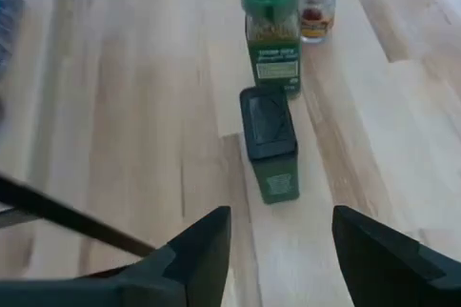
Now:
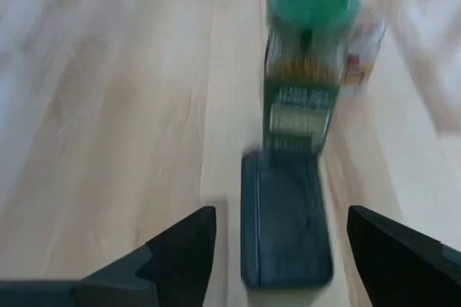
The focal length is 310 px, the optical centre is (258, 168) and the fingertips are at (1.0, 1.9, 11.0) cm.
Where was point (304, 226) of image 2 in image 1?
[279, 126]
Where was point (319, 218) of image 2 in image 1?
[289, 123]
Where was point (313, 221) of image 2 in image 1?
[285, 123]
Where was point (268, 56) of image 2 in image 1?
[247, 28]
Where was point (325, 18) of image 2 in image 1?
out of view
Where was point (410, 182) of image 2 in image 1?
[368, 100]
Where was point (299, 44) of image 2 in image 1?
[265, 16]
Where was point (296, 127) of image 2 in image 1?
[276, 75]
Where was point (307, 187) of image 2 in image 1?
[279, 103]
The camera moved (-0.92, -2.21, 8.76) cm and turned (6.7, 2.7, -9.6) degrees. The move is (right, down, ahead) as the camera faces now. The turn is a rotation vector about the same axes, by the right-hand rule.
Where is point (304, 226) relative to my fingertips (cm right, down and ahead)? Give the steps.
In image 1: (279, 126)
Lens distortion: small
With the camera's turn undone = (279, 126) rotated by (-6.7, -2.7, 9.6) degrees = (268, 165)
Shift in y = 165 − 226 = -61 px
Pixels from centre = 165 − 168 = -3 px
Depth = (focal length × move down − pixels from centre × move ahead) ÷ shift = (310 × (-2.21) − (-3) × 8.76) ÷ (-61) = (-685.1 − (-26.28)) ÷ (-61) = -658.82 ÷ (-61) = 10.8 cm
Right of the camera = (x − centre x) × depth ÷ focal length = (304 − 258) × 10.8 ÷ 310 = 1.6 cm
Down from the camera = (y − centre y) × depth ÷ focal length = (226 − 168) × 10.8 ÷ 310 = 2.0 cm
From the fingertips = (right, down, depth) − fingertips = (1.6, 2.0, 10.8) − (1.0, 1.9, 11.0) = (0.6, 0.1, -0.2) cm
If I closed now, would that point be between the fingertips? yes
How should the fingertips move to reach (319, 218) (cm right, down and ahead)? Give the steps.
In image 1: (289, 123)
Lens distortion: small
With the camera's turn undone = (289, 123) rotated by (-6.7, -2.7, 9.6) degrees = (278, 164)
Shift in y = 164 − 218 = -54 px
Pixels from centre = 164 − 168 = -4 px
Depth = (focal length × move down − pixels from centre × move ahead) ÷ shift = (310 × (-2.21) − (-4) × 8.76) ÷ (-54) = (-685.1 − (-35.04)) ÷ (-54) = -650.06 ÷ (-54) = 12.0 cm
Right of the camera = (x − centre x) × depth ÷ focal length = (319 − 258) × 12.0 ÷ 310 = 2.4 cm
Down from the camera = (y − centre y) × depth ÷ focal length = (218 − 168) × 12.0 ÷ 310 = 1.9 cm
From the fingertips = (right, down, depth) − fingertips = (2.4, 1.9, 12.0) − (1.0, 1.9, 11.0) = (1.4, 0.0, 1.0) cm
If I closed now, would that point be between the fingertips? maybe
